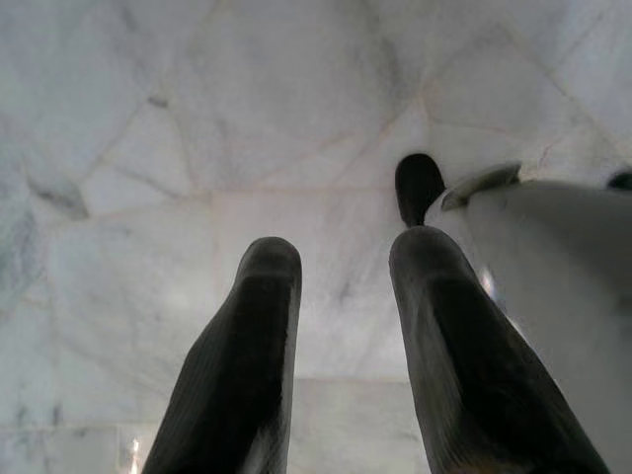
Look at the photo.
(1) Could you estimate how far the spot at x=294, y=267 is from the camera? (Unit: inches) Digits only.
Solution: 3.7
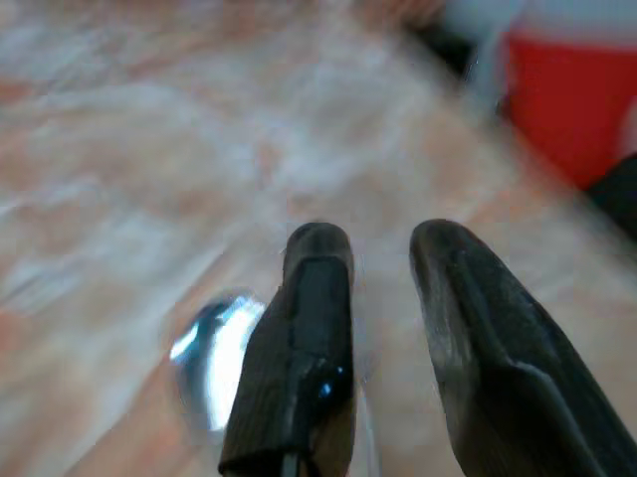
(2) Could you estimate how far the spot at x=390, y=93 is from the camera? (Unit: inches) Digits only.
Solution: 14.6
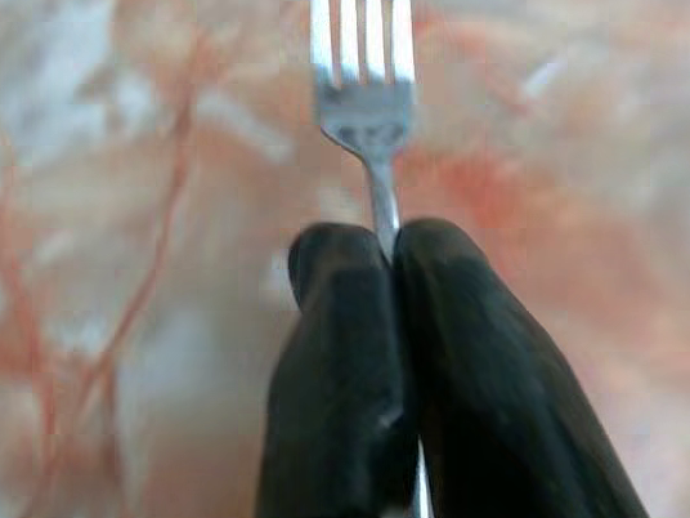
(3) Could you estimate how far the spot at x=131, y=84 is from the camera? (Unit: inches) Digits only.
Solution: 6.9
